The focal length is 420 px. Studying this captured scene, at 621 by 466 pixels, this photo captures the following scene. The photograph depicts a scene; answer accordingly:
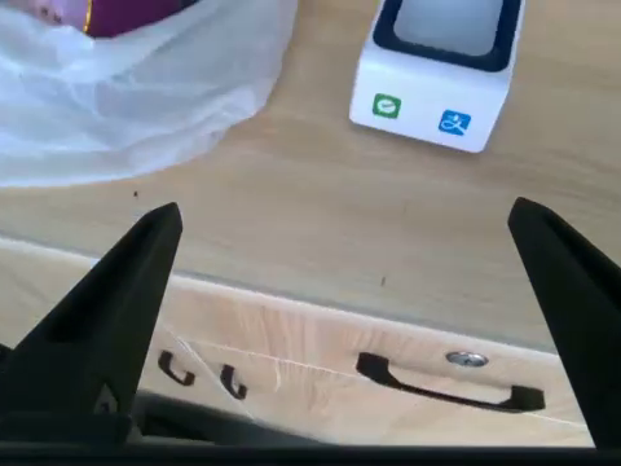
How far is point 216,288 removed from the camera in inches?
10.52

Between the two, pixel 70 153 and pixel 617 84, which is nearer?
pixel 70 153

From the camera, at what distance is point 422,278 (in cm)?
25.8

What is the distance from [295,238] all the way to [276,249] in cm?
1.4

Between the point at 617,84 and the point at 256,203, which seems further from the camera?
the point at 617,84

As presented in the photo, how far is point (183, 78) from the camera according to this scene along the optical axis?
10.00 inches

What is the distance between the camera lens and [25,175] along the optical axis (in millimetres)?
274

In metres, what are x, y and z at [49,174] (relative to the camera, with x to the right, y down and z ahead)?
(-0.166, -0.038, 0.275)

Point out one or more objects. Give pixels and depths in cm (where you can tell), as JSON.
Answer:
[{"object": "scanner", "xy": [435, 71], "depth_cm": 26.3}, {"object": "drawer handle", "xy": [450, 396]}, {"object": "shopping bag", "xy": [98, 89], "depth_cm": 24.2}]

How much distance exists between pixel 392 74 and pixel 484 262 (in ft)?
0.434

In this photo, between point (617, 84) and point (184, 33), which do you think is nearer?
point (184, 33)

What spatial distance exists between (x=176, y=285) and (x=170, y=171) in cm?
7.5

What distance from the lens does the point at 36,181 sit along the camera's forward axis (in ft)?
0.897

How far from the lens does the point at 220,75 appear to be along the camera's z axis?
268 mm

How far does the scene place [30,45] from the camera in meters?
0.220

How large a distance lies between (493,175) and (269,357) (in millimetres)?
271

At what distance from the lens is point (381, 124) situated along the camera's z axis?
301 millimetres

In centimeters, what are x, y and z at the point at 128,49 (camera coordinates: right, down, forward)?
(-9.7, -9.8, 22.9)
